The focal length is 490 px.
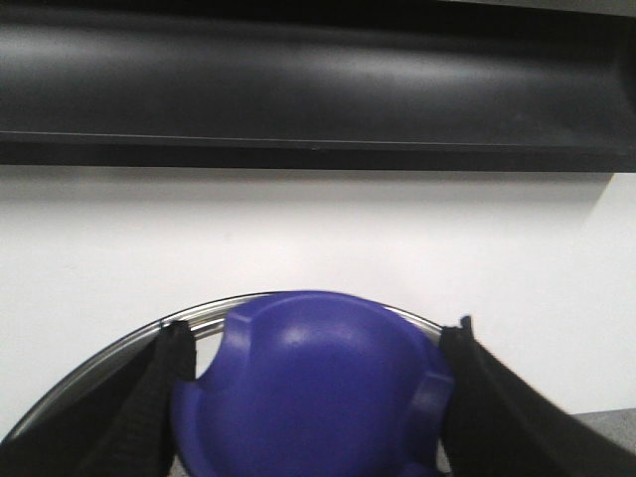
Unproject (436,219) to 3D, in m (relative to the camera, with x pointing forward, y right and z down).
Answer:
(0.459, 0.111, 0.000)

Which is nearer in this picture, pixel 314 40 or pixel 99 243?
pixel 314 40

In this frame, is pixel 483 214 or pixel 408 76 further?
pixel 483 214

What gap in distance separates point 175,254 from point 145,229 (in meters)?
0.033

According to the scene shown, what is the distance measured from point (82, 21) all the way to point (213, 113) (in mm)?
104

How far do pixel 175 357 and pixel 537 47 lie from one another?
404 mm

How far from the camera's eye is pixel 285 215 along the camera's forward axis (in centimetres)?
43.0

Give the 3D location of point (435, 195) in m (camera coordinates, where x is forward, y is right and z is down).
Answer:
(0.452, 0.108, -0.022)

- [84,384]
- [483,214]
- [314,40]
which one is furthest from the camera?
[483,214]

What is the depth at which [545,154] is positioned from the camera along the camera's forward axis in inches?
15.46

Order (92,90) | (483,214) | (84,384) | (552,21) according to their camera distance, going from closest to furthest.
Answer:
1. (84,384)
2. (92,90)
3. (552,21)
4. (483,214)

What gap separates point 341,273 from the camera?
1.496 feet

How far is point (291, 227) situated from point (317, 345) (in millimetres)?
322

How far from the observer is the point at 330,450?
100 millimetres

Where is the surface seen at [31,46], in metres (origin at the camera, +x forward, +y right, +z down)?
(0.324, -0.188, -0.113)

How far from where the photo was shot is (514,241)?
482mm

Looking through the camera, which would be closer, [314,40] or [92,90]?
[92,90]

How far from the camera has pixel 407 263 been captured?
1.529ft

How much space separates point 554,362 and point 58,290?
49.7 centimetres

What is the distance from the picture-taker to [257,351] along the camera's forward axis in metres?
0.109

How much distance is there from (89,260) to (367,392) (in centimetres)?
36.1

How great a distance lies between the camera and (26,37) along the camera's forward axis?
325 mm

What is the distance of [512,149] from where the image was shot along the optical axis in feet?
1.262
